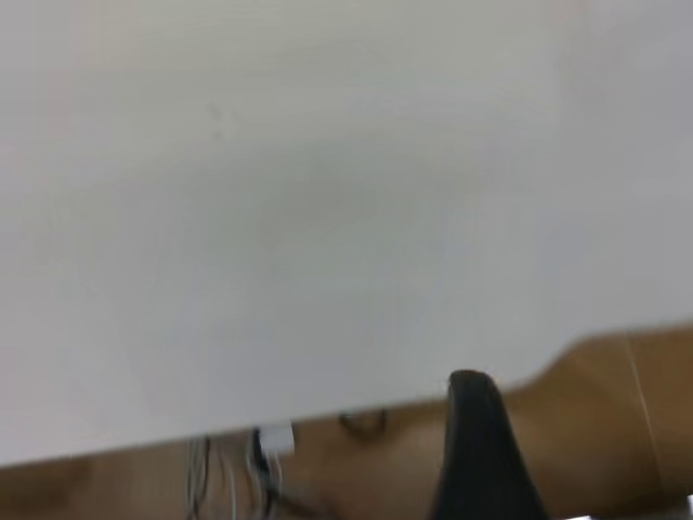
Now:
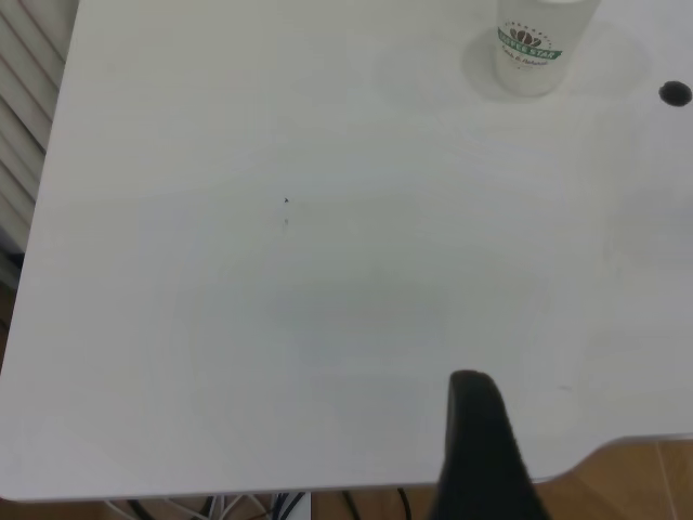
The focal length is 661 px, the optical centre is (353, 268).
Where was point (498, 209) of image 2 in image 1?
[451, 114]
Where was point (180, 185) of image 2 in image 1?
[101, 115]
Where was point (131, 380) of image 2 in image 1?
[80, 335]
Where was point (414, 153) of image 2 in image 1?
[356, 57]
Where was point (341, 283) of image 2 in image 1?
[291, 211]
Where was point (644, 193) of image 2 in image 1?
[603, 82]
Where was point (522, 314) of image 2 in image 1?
[482, 227]
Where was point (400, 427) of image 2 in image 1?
[365, 355]
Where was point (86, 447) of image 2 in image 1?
[42, 409]
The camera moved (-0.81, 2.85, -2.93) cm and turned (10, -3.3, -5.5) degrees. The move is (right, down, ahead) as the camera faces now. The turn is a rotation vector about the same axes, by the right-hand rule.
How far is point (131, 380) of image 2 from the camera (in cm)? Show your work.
Match in image 1: (80, 335)
Lens distortion: small
Corrected for the turn = (80, 335) rotated by (-10, 3.3, 5.5) degrees = (106, 427)
Shift in y = 427 − 380 = 47 px
Pixels from centre = 427 − 268 = 159 px
Depth = (focal length × move down − pixels from centre × move ahead) ÷ shift = (661 × 2.85 − 159 × (-2.93)) ÷ 47 = (1883.85 − (-465.87)) ÷ 47 = 2349.72 ÷ 47 = 50.0 cm
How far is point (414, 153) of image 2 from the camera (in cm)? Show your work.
Match in image 1: (356, 57)
Lens distortion: small
Corrected for the turn = (356, 57) rotated by (-10, 3.3, 5.5) degrees = (407, 181)
Shift in y = 181 − 153 = 28 px
Pixels from centre = 181 − 268 = -87 px
Depth = (focal length × move down − pixels from centre × move ahead) ÷ shift = (661 × 2.85 − (-87) × (-2.93)) ÷ 28 = (1883.85 − 254.91) ÷ 28 = 1628.94 ÷ 28 = 58.2 cm
